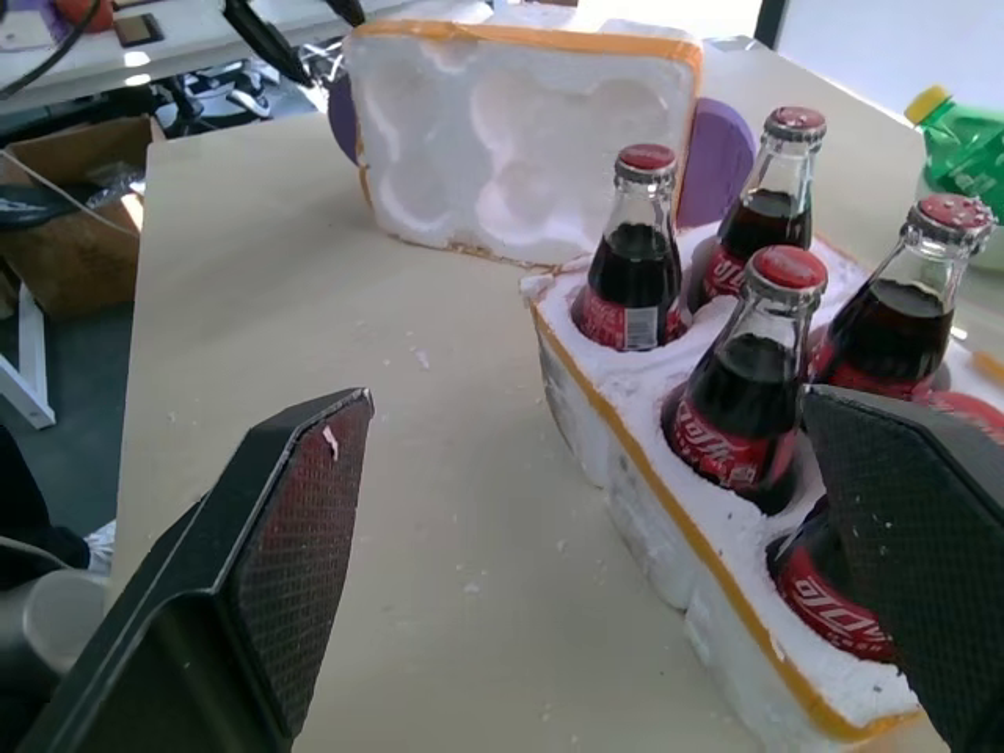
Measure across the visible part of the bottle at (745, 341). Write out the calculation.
Actual span ~ 9.4 cm
Edge pixels: (723, 484), (759, 252)
Span in the image = sqrt((759 - 723)**2 + (484 - 252)**2) = 235 px
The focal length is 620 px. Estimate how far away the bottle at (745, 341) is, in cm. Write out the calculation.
Distance from the camera = focal length * actual span / span in the image = 620 * 9.4 / 235 = 24.8 cm
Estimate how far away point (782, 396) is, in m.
0.233
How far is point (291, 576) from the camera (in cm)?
6.8
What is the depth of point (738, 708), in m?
0.259
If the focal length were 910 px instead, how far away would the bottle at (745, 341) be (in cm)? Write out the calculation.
Distance from the camera = focal length * actual span / span in the image = 910 * 9.4 / 235 = 36.4 cm
